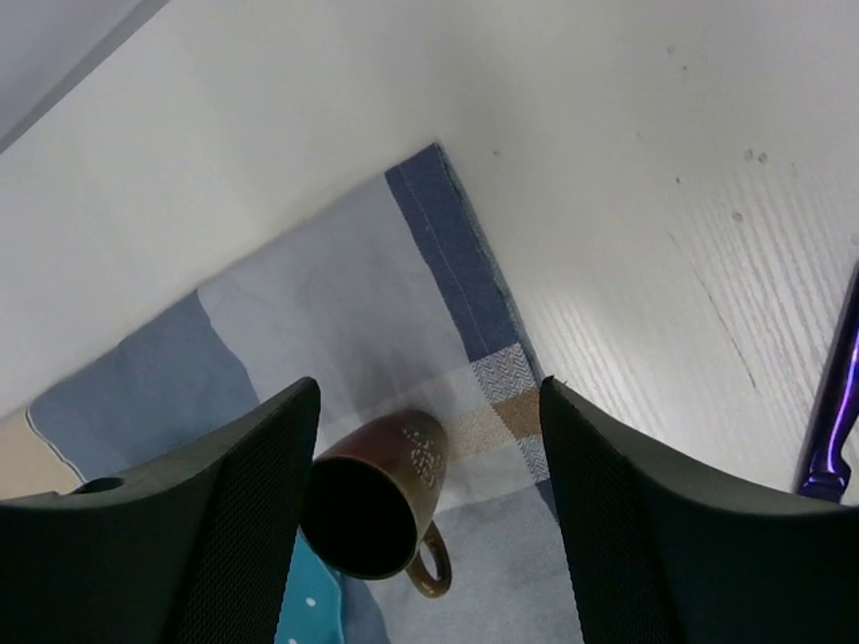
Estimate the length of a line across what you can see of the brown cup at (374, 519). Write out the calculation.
Physical span ≈ 7.8 cm
Edges: (373, 421), (376, 578)
Span in pixels = sqrt((376 - 373)^2 + (578 - 421)^2) = 157 px
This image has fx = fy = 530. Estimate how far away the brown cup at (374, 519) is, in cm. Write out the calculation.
Distance = focal length * physical span / span in pixels = 530 * 7.8 / 157 = 26.3 cm
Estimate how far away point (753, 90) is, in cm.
23.0
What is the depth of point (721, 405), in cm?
26.4
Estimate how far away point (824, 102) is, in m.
0.22
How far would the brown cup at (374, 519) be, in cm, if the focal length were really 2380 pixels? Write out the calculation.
Distance = focal length * physical span / span in pixels = 2380 * 7.8 / 157 = 118.2 cm
